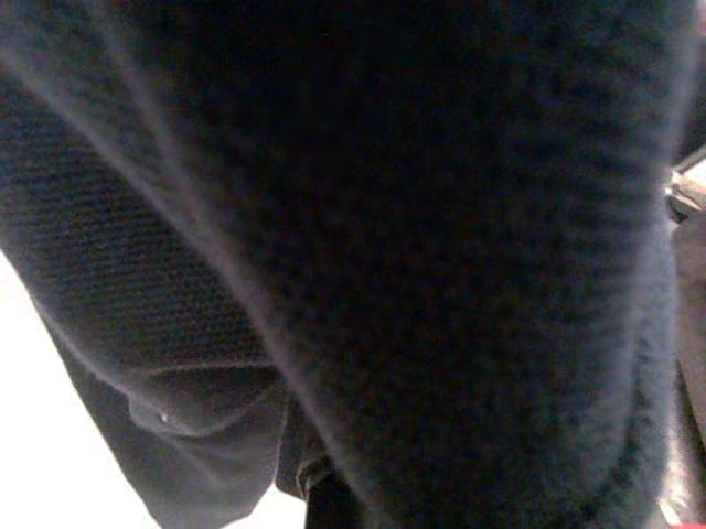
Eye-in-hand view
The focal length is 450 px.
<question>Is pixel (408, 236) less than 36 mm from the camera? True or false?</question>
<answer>false</answer>
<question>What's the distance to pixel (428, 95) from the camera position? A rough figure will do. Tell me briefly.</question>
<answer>The distance between the lens and pixel (428, 95) is 66 mm.</answer>
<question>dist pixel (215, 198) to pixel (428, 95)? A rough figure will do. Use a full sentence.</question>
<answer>A string stretched from pixel (215, 198) to pixel (428, 95) would measure 36 mm.</answer>
